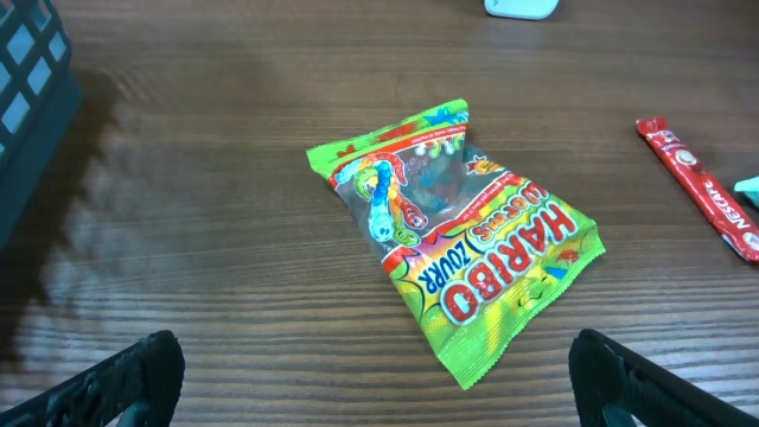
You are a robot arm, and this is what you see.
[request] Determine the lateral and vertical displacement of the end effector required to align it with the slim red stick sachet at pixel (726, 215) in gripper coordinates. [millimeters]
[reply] You'd move 277 mm right and 63 mm down.
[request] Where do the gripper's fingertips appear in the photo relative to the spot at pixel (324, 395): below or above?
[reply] In the photo, the gripper's fingertips are above the spot at pixel (324, 395).
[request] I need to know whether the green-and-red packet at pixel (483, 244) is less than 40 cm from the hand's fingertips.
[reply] yes
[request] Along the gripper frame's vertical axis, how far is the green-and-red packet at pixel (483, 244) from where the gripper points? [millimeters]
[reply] Go 51 mm down.
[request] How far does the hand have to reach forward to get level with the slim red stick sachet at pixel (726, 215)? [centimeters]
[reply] Roughly 20.3 cm ahead of the tips.
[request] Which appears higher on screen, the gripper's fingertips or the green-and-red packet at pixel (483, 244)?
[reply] The green-and-red packet at pixel (483, 244) is higher in the photo.
